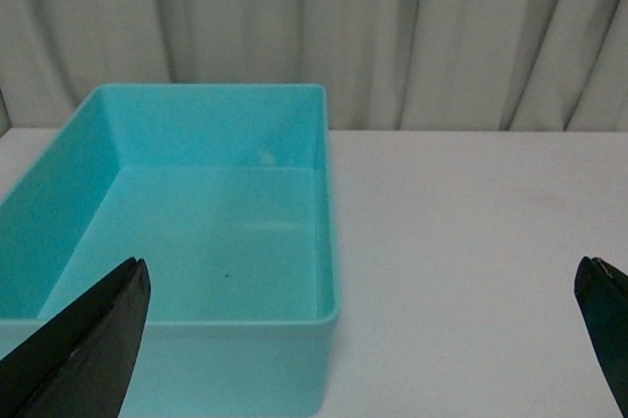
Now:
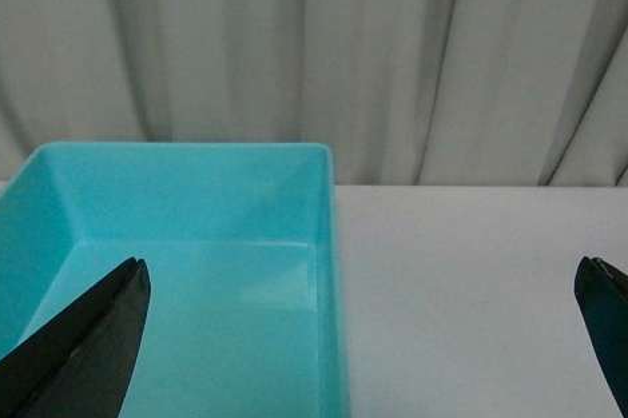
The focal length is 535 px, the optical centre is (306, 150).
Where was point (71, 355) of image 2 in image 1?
on the gripper
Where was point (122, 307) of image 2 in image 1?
on the gripper
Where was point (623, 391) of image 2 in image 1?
on the gripper
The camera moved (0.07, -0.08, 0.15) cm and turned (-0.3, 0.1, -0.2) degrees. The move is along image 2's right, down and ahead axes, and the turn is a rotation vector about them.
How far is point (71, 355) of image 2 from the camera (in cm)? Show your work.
Same point in image 1: it moves with the camera, so can't triangulate
Estimated depth ≈ 7.3 cm
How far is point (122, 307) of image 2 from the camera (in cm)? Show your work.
Same point in image 1: it moves with the camera, so can't triangulate
Estimated depth ≈ 8.7 cm
